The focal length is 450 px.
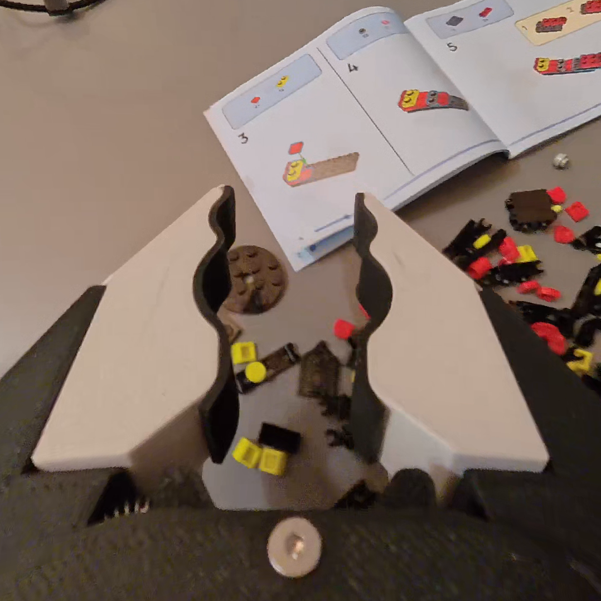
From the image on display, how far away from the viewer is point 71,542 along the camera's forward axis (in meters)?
0.055

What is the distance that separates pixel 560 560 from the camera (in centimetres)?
5.8

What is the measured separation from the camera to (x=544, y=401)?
7.4 cm

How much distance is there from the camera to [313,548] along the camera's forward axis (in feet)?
0.184

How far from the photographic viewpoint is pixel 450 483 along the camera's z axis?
6.8cm

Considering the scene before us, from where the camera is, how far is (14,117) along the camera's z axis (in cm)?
22.4

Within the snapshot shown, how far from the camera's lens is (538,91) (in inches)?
8.98

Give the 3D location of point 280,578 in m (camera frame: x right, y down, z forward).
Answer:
(-0.002, 0.029, 0.052)

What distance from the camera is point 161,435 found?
0.226ft

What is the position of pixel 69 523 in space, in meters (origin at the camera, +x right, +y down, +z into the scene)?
(-0.029, 0.027, 0.060)

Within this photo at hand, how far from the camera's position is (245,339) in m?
0.197
